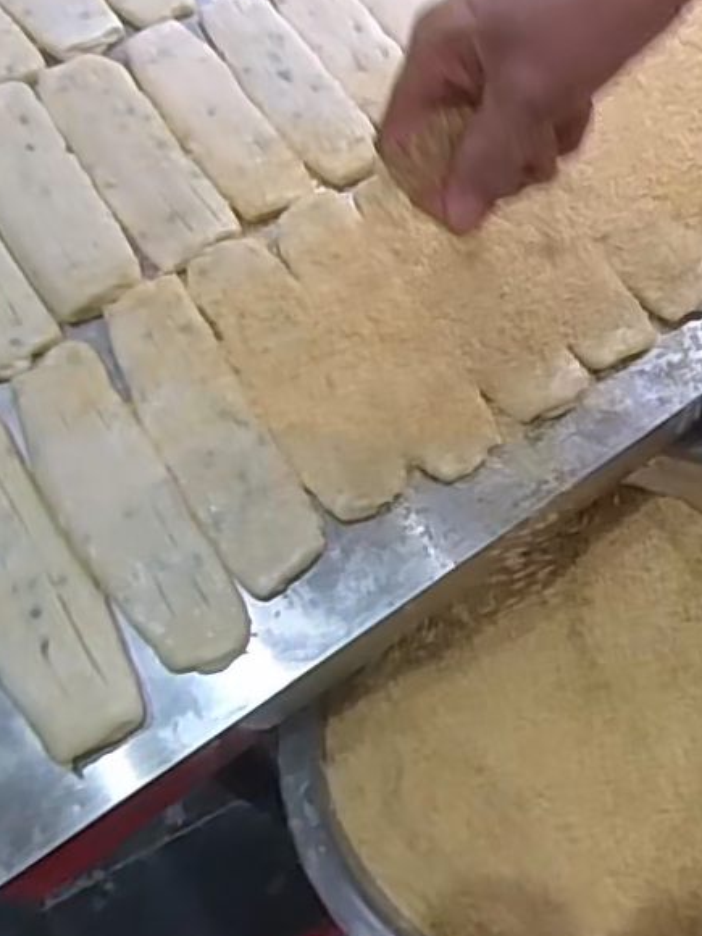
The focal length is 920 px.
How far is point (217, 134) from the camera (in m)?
0.563
